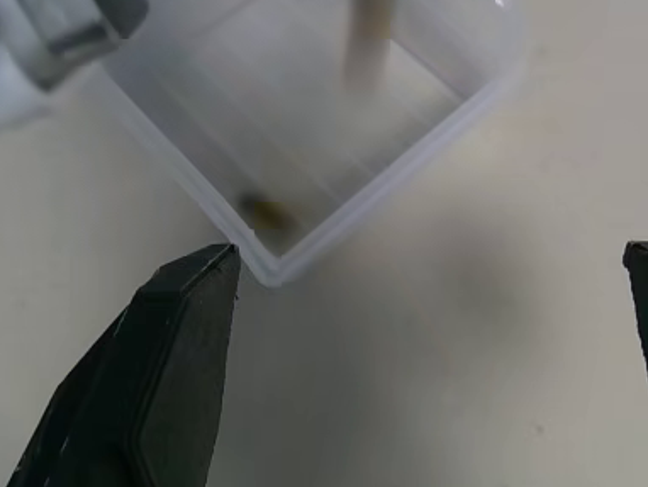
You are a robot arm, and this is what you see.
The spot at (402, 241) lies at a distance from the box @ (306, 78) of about 60 millimetres.
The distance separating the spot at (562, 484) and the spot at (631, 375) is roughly 32 millimetres.
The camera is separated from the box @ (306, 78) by 199 millimetres.
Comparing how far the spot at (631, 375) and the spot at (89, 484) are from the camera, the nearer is the spot at (89, 484).
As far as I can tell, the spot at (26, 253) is 187 millimetres from the camera.
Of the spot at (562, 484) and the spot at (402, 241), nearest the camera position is the spot at (562, 484).
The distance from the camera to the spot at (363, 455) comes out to 158 millimetres.
